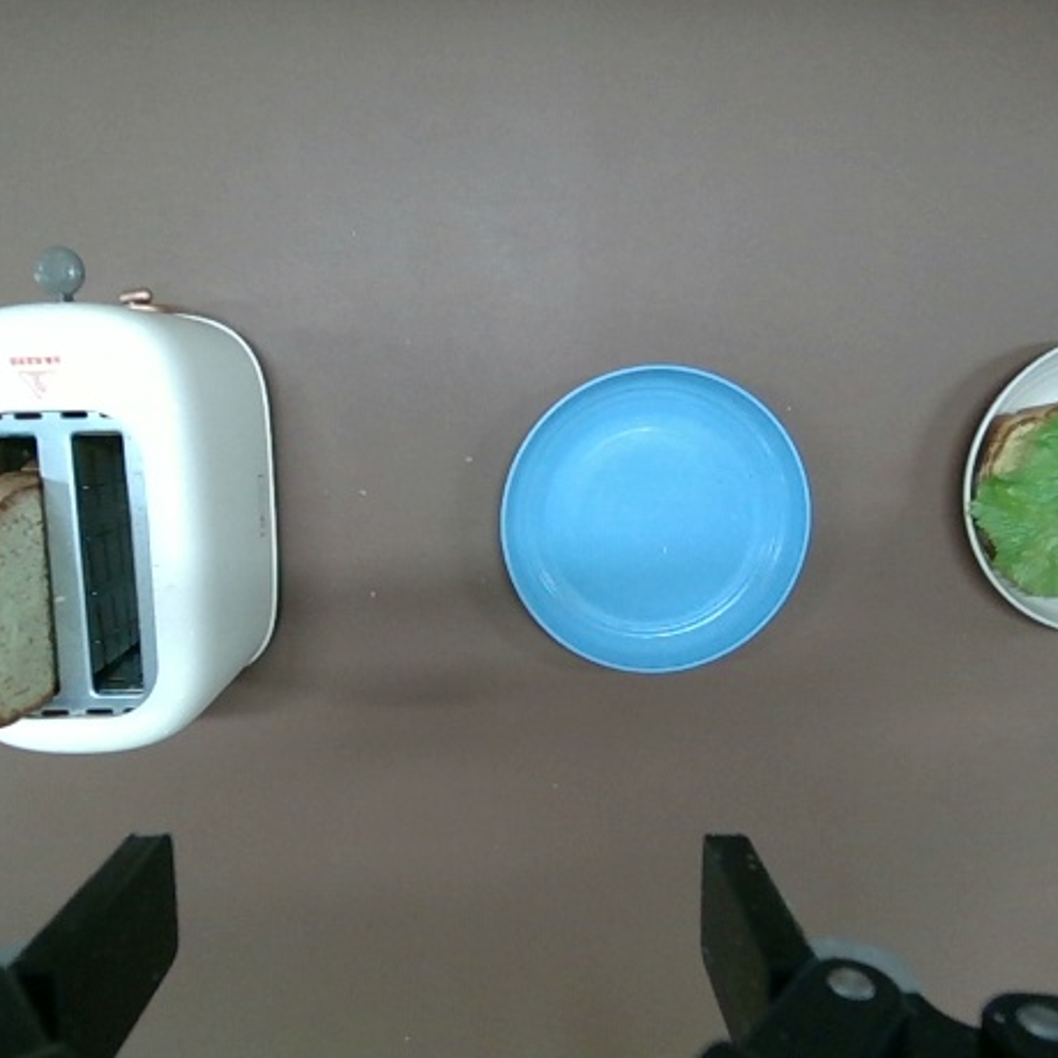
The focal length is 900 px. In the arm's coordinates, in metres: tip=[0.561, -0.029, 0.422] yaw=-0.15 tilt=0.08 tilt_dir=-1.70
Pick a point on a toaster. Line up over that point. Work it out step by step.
Toaster: at (194, 531)
Going straight down, the gripper lands at: (482, 498)
Gap right in the picture: about -0.137 m
Gap up in the picture: about 0.011 m, after correcting for the viewing angle (in raw pixels, the point is below the landing spot)
Picture right, in the arm's axes = (cos(yaw), sin(yaw)) = (cos(-0.15), sin(-0.15)) = (0.989, -0.149)
Picture up, in the arm's axes = (-sin(yaw), cos(yaw)) = (0.149, 0.989)
Move = gap right * picture right + gap up * picture up = -0.137 * (0.989, -0.149) + 0.011 * (0.149, 0.989) = (-0.134, 0.031) m
Target = tip + move = (0.561, -0.029) + (-0.134, 0.031) = (0.427, 0.002) m
Distance to move = sqrt((-0.134)^2 + 0.031^2) = 0.138 m
Already lined up (within 0.02 m)? 0.138 >= 0.02, so no
